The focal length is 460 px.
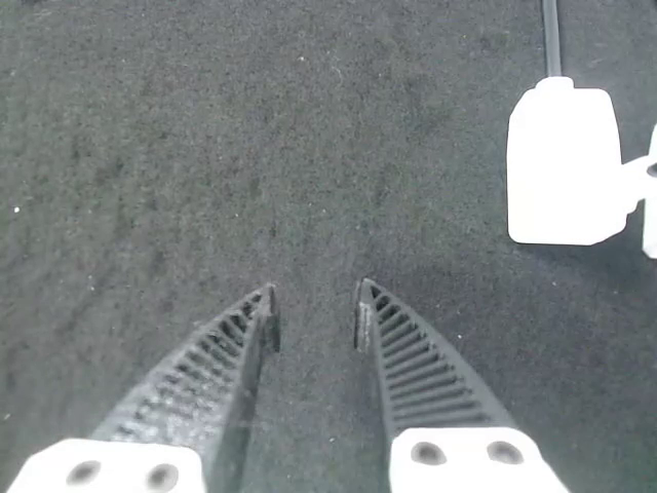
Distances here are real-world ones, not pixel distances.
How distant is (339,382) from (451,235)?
6.2 centimetres

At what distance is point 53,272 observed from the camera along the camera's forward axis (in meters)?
0.172

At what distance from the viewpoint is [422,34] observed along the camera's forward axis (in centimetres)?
17.8

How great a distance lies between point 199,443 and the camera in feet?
0.264

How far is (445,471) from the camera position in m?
0.074

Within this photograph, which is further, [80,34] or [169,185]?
[80,34]

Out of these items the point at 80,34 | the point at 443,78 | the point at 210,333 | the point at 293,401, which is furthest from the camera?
the point at 80,34

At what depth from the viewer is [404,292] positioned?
0.156 m

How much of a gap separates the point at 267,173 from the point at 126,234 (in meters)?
0.057

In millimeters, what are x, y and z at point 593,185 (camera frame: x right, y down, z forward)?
(79, -16, 137)

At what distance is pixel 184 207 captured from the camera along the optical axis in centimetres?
17.3

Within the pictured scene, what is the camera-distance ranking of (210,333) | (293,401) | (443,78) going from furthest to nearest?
(443,78) > (293,401) > (210,333)

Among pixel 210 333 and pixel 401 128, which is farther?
pixel 401 128

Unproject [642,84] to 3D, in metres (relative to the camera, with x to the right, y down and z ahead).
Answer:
(0.112, -0.055, 0.164)

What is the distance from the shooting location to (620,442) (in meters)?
0.138

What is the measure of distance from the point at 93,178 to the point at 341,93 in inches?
3.93

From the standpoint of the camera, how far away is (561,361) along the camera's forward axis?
0.477 ft

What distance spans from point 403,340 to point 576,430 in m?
0.074

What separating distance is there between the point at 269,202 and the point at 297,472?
9.0 centimetres

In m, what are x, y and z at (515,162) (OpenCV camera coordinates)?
(0.064, -0.026, 0.155)

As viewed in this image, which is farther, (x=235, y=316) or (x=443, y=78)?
(x=443, y=78)

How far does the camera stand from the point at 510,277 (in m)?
0.153

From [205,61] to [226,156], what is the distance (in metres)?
0.042
